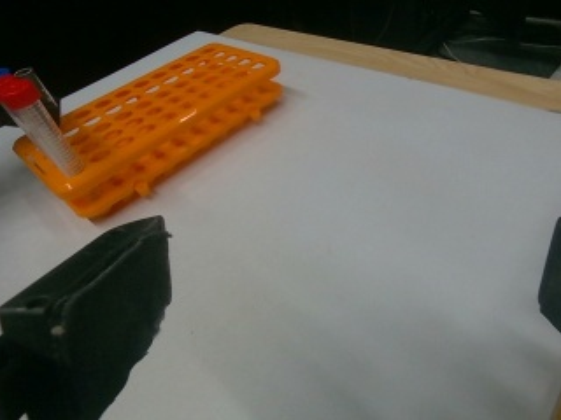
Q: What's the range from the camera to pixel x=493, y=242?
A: About 0.247 meters from the camera.
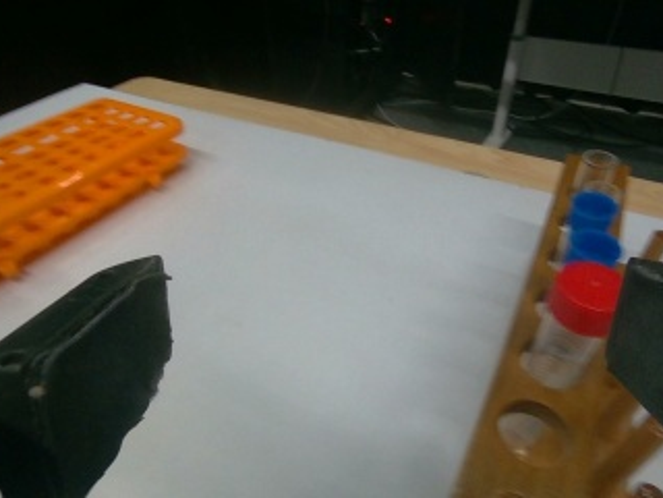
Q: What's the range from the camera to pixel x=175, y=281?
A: About 0.326 meters from the camera.
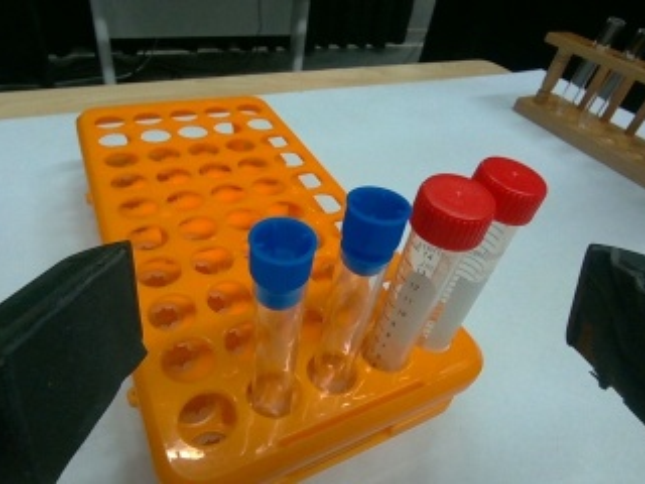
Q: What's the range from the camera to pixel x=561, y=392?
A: About 0.222 meters from the camera.
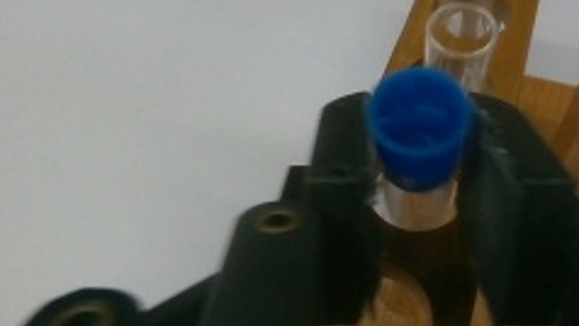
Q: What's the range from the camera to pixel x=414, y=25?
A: About 0.143 meters from the camera.
